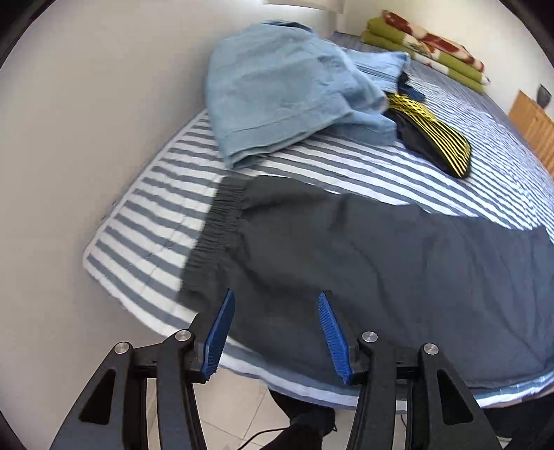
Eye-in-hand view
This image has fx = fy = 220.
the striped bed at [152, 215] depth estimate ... 218 millimeters.
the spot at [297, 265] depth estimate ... 164 millimeters.
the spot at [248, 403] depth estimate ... 441 millimeters.
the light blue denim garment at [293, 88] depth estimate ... 246 millimeters.
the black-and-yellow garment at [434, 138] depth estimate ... 238 millimeters.
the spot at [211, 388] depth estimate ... 467 millimeters.
